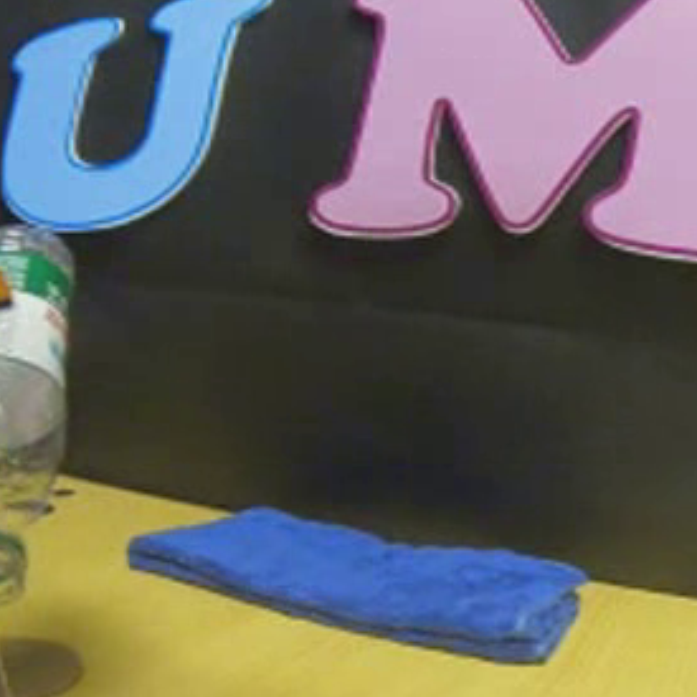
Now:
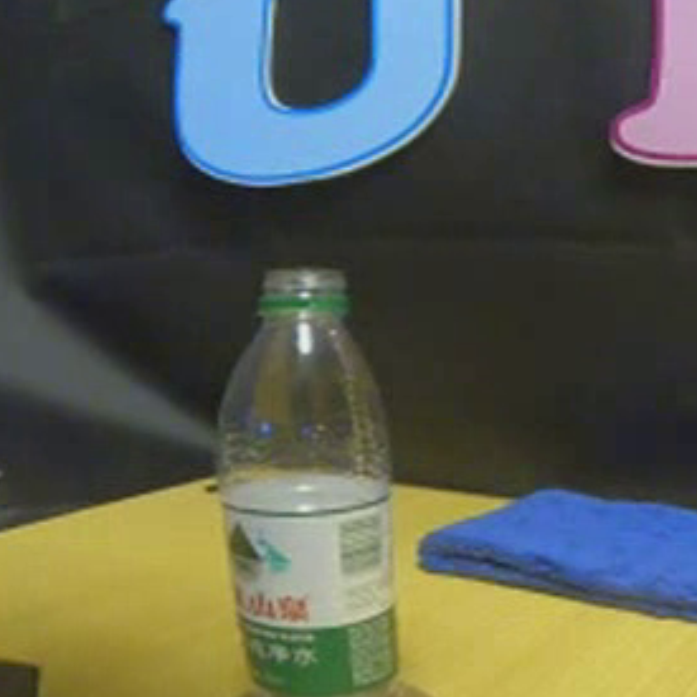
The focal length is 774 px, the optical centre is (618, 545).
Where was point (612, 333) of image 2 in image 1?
[297, 378]
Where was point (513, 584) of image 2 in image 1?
[192, 584]
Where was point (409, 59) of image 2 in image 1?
[177, 127]
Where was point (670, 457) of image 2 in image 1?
[338, 486]
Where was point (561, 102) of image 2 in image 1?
[285, 173]
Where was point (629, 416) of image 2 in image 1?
[308, 450]
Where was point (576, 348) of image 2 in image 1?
[270, 390]
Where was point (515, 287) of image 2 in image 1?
[230, 336]
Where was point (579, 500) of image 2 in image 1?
[267, 519]
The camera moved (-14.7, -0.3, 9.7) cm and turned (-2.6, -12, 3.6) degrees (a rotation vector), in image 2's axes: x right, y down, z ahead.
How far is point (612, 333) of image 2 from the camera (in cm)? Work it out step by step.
In image 1: (297, 378)
Lens distortion: too large to triangulate
Depth by eye ≈ 52.7 cm
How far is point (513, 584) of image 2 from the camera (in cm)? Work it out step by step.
In image 1: (192, 584)
Lens distortion: too large to triangulate
Depth by eye ≈ 46.4 cm
